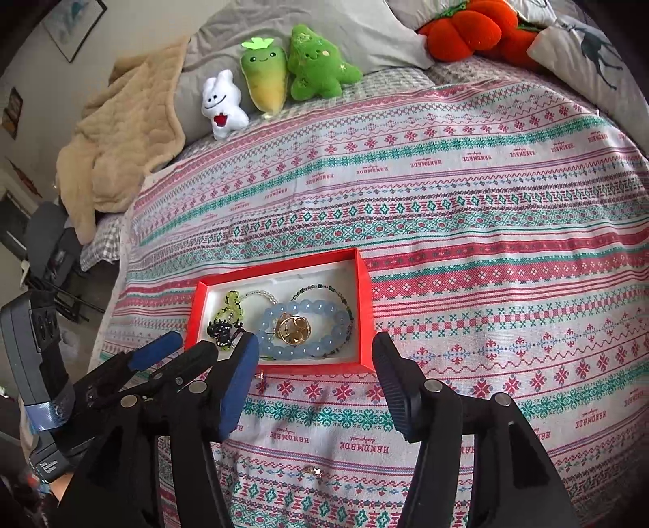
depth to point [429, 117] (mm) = 280
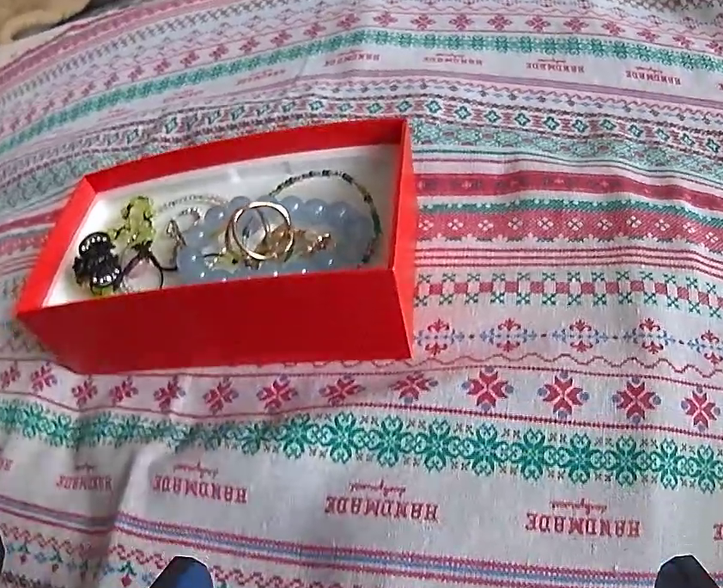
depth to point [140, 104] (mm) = 425
